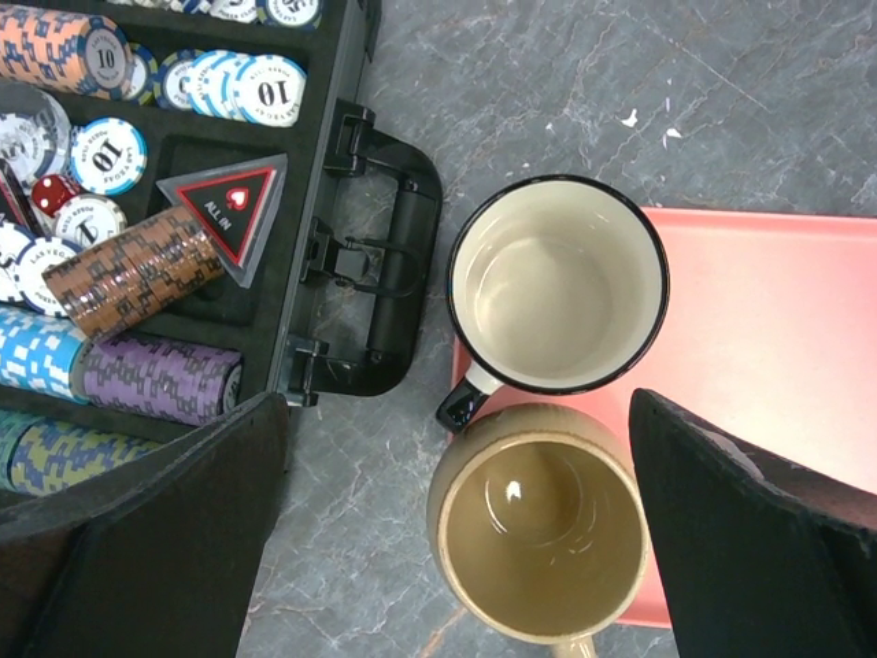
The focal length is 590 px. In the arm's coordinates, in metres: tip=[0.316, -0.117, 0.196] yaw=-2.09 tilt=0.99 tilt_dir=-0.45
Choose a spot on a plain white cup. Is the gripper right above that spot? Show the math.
Plain white cup: at (557, 281)
Going straight down, the gripper lands at: (481, 400)
Error right in the picture ≈ 0.037 m
Error up in the picture ≈ 0.063 m
Picture right, in the arm's axes = (cos(yaw), sin(yaw)) = (cos(-2.09), sin(-2.09)) = (-0.496, -0.868)
Picture up, in the arm's axes = (-sin(yaw), cos(yaw)) = (0.868, -0.496)
Move = error right * picture right + error up * picture up = 0.037 * (-0.496, -0.868) + 0.063 * (0.868, -0.496) = (0.036, -0.063) m
New position = tip + move = (0.316, -0.117) + (0.036, -0.063) = (0.352, -0.180) m
Distance to move = sqrt(0.036^2 + (-0.063)^2) = 0.073 m
Lined up (within 0.02 m)? 0.073 >= 0.02, so no
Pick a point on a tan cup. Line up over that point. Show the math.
Tan cup: at (540, 542)
Going straight down, the gripper lands at: (481, 400)
Error right in the picture ≈ 0.025 m
Error up in the picture ≈ -0.074 m
Picture right, in the arm's axes = (cos(yaw), sin(yaw)) = (cos(-2.09), sin(-2.09)) = (-0.496, -0.868)
Picture up, in the arm's axes = (-sin(yaw), cos(yaw)) = (0.868, -0.496)
Move = error right * picture right + error up * picture up = 0.025 * (-0.496, -0.868) + (-0.074) * (0.868, -0.496) = (-0.077, 0.015) m
New position = tip + move = (0.316, -0.117) + (-0.077, 0.015) = (0.239, -0.102) m
Distance to move = sqrt((-0.077)^2 + 0.015^2) = 0.078 m
Lined up already (within 0.02 m)? 0.078 >= 0.02, so no
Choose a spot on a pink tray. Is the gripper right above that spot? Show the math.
Pink tray: at (851, 322)
Going straight down, the gripper lands at: (481, 400)
Error right in the picture ≈ 0.195 m
Error up in the picture ≈ 0.039 m
Picture right, in the arm's axes = (cos(yaw), sin(yaw)) = (cos(-2.09), sin(-2.09)) = (-0.496, -0.868)
Picture up, in the arm's axes = (-sin(yaw), cos(yaw)) = (0.868, -0.496)
Move = error right * picture right + error up * picture up = 0.195 * (-0.496, -0.868) + 0.039 * (0.868, -0.496) = (-0.063, -0.189) m
New position = tip + move = (0.316, -0.117) + (-0.063, -0.189) = (0.253, -0.306) m
Distance to move = sqrt((-0.063)^2 + (-0.189)^2) = 0.199 m
Lined up (within 0.02 m)? 0.199 >= 0.02, so no
